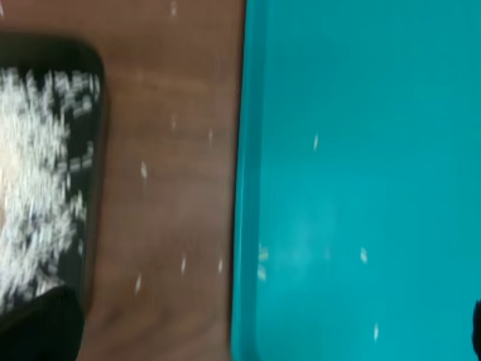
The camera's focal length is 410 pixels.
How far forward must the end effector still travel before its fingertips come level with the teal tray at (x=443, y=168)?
19.5 cm along the approach axis.
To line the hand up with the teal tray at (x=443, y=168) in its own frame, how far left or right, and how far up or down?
Move the gripper 11.8 cm to the right and 6.2 cm down.
